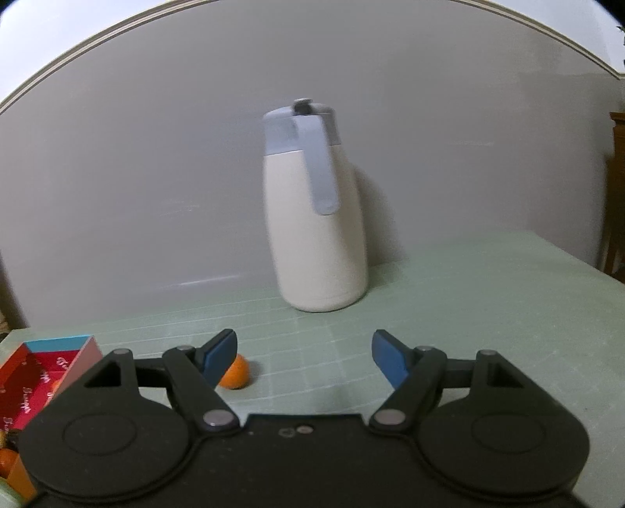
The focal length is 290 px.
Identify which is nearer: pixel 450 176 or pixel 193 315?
pixel 193 315

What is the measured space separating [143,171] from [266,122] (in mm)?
249

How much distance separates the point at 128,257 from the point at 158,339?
0.189 metres

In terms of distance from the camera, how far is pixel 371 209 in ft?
1.563

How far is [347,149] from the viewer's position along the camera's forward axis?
442 mm

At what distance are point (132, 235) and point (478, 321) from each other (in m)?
0.551

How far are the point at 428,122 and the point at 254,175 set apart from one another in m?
0.322

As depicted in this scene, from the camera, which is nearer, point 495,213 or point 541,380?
point 541,380

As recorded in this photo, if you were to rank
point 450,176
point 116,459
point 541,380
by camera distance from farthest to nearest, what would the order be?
point 450,176
point 541,380
point 116,459

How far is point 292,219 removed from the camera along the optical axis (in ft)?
1.117

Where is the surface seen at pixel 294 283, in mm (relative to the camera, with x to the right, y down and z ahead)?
(-17, 22, 377)

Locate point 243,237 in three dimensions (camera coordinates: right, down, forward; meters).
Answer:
(-0.108, -0.048, 0.472)

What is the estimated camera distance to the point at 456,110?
434 mm

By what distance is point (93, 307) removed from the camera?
47.7cm

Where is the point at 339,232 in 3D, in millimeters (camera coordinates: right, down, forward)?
(38, -41, 344)

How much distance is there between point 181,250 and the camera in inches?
18.38

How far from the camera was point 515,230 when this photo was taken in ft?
1.715

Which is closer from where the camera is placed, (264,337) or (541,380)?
(541,380)

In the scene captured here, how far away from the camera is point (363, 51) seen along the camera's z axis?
389 millimetres

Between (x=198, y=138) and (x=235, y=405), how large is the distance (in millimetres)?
396

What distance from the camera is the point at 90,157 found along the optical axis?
391 mm

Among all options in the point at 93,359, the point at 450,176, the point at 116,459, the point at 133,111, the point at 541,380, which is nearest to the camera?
the point at 116,459

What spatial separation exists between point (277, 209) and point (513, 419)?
1.084 ft
